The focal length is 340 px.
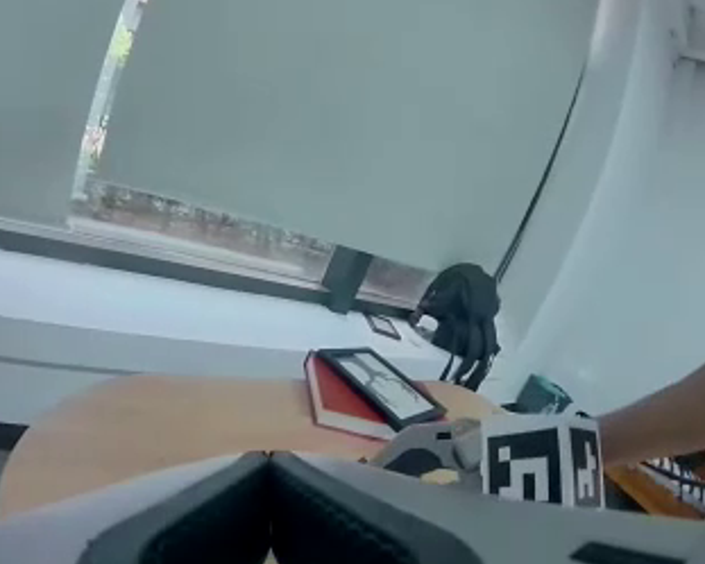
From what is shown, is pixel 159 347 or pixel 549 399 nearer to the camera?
pixel 159 347

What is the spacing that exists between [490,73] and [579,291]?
1.284 meters

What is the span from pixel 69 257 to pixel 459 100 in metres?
1.209

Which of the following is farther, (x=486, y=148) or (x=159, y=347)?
(x=486, y=148)

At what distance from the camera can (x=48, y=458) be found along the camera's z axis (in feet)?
0.676

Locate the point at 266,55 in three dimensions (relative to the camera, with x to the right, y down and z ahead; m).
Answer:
(-0.164, -0.497, 0.648)

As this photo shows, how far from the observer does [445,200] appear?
1.197 meters

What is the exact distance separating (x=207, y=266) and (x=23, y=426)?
0.607 metres

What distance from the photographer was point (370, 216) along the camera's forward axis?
40.24 inches

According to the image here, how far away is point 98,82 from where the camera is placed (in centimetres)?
47.7

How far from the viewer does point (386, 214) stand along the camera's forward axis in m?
1.059

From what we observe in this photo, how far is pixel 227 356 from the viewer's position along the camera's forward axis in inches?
26.44

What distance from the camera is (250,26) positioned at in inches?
23.61

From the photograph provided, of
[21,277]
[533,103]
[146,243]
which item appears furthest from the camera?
[533,103]

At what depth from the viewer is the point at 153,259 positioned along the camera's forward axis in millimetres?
760

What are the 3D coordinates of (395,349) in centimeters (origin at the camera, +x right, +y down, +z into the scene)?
(13.8, 21.3, 108.4)

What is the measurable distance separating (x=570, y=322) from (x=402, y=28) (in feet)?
6.083

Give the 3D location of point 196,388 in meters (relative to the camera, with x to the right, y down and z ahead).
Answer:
(-0.205, 0.146, 0.411)

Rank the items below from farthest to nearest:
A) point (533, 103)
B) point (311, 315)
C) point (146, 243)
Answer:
1. point (533, 103)
2. point (311, 315)
3. point (146, 243)

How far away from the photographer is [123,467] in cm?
24.9

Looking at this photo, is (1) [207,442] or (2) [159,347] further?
(2) [159,347]

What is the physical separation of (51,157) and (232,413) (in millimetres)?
601

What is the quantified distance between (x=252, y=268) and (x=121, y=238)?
0.401 meters
